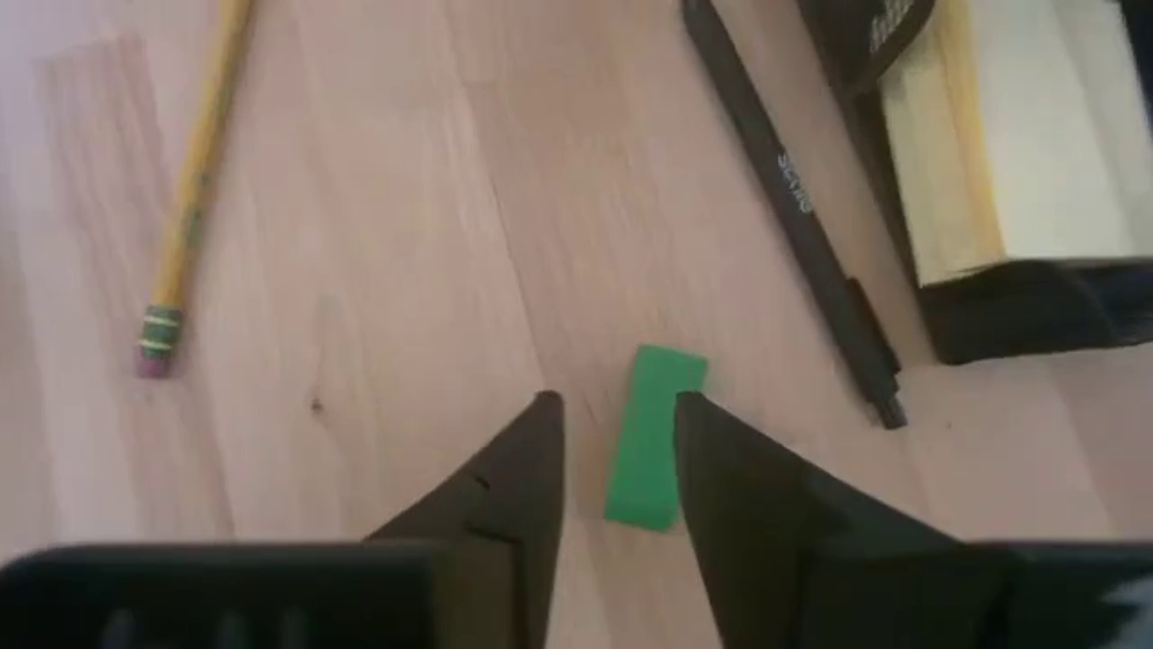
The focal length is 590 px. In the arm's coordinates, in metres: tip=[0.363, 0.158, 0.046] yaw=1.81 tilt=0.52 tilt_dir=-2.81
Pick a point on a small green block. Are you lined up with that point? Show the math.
Small green block: at (653, 460)
Spot straight below the gripper: (626, 420)
Error right in the picture ≈ 0.007 m
Error up in the picture ≈ -0.010 m
Picture right, in the arm's axes = (cos(yaw), sin(yaw)) = (cos(1.81), sin(1.81)) = (-0.237, 0.972)
Picture up, in the arm's axes = (-sin(yaw), cos(yaw)) = (-0.972, -0.237)
Move = error right × picture right + error up × picture up = 0.007 × (-0.237, 0.972) + (-0.010) × (-0.972, -0.237) = (0.008, 0.009) m
Goal = tip + move = (0.363, 0.158) + (0.008, 0.009) = (0.371, 0.167) m
Distance to move = √(0.008² + 0.009²) = 0.012 m
Lined up (within 0.02 m)? 0.012 < 0.02, so yes
